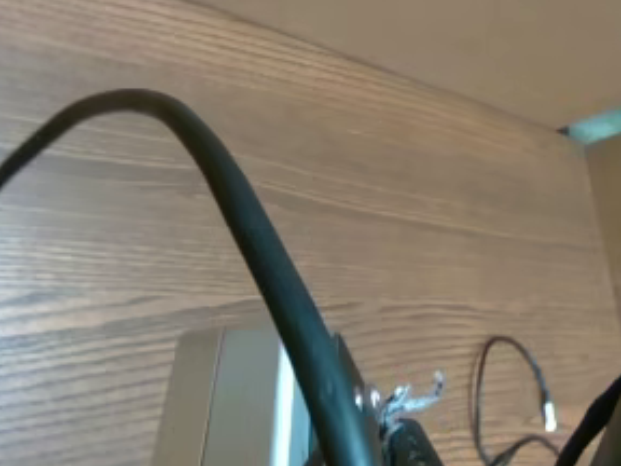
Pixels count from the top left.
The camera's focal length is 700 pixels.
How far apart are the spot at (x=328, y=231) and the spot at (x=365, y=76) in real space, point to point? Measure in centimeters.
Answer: about 19.1 cm
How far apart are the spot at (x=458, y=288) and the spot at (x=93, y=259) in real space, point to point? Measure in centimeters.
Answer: about 39.0 cm
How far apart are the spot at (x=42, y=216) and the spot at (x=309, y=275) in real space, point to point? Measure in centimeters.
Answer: about 22.5 cm
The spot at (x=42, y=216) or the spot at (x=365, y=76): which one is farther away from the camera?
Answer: the spot at (x=365, y=76)
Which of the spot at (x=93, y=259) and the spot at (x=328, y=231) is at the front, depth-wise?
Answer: the spot at (x=93, y=259)
